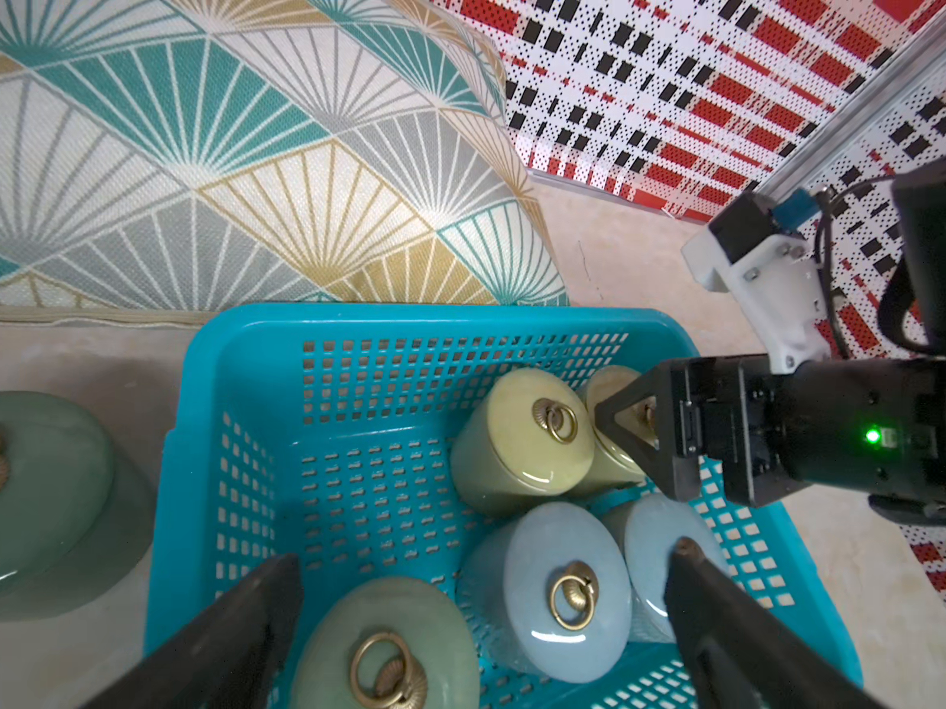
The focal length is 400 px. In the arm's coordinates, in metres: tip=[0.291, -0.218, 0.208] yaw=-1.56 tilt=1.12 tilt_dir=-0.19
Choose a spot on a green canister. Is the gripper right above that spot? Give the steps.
Green canister: pixel (388, 643)
Going straight down, the gripper lands at: (390, 610)
Offset right in the picture ≈ -0.001 m
Offset up in the picture ≈ -0.011 m
Picture right, in the arm's axes = (cos(yaw), sin(yaw)) = (cos(-1.56), sin(-1.56)) = (0.011, -1.000)
Picture up, in the arm's axes = (-sin(yaw), cos(yaw)) = (1.000, 0.011)
Move = offset right × picture right + offset up × picture up = -0.001 × (0.011, -1.000) + (-0.011) × (1.000, 0.011) = (-0.011, 0.001) m
Target = tip + move = (0.291, -0.218) + (-0.011, 0.001) = (0.280, -0.217) m
Length of the move = √((-0.011)² + 0.001²) = 0.011 m
Lined up (within 0.02 m)? 0.011 < 0.02, so yes
